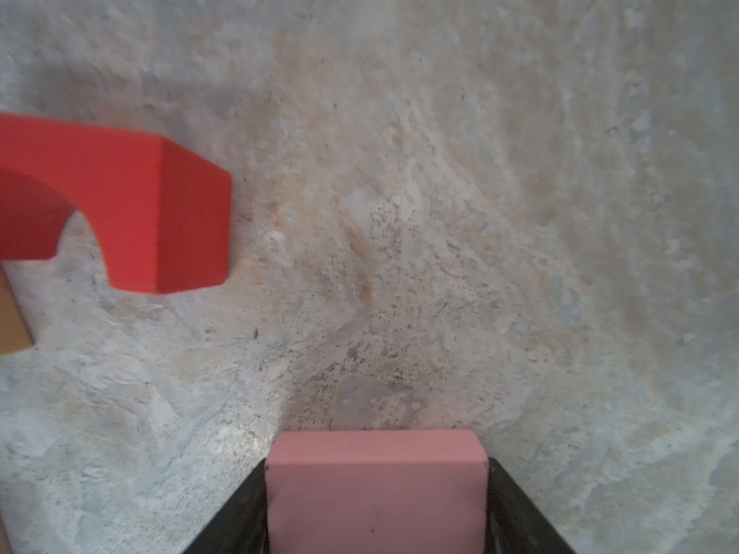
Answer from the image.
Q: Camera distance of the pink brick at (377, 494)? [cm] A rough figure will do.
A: Estimated at 8 centimetres.
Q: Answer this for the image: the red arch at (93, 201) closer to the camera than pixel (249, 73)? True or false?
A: True.
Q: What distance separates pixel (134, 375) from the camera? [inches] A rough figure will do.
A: Roughly 4 inches.
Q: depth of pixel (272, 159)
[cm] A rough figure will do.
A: The camera is 9 centimetres from pixel (272, 159).
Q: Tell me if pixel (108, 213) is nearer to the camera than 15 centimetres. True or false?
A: True.
